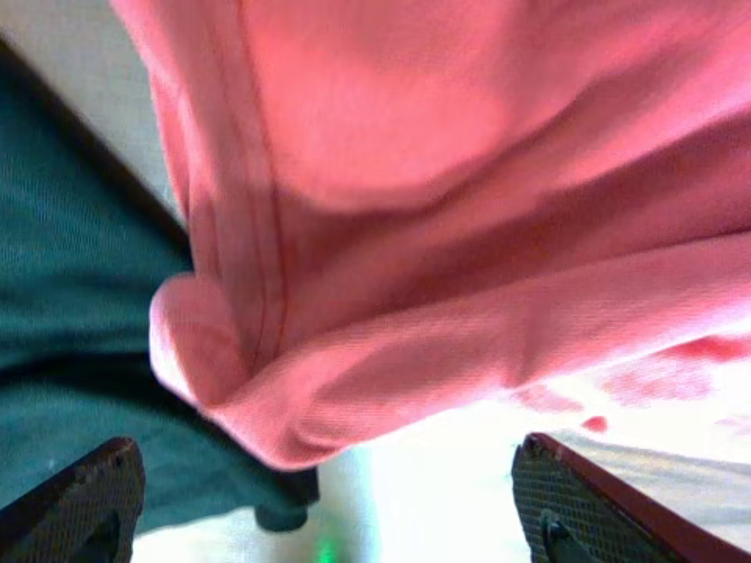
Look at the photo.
Sideways adjustment for the dark cloth near <0, 263>? Round it.
left: 11 centimetres
How far is the red cloth near <501, 185> laterally from where the fingertips are? Round it.
right: 5 centimetres
2.8 centimetres forward along the gripper axis — would that still leave it short of the red cloth near <501, 185>? Return a boolean.
true
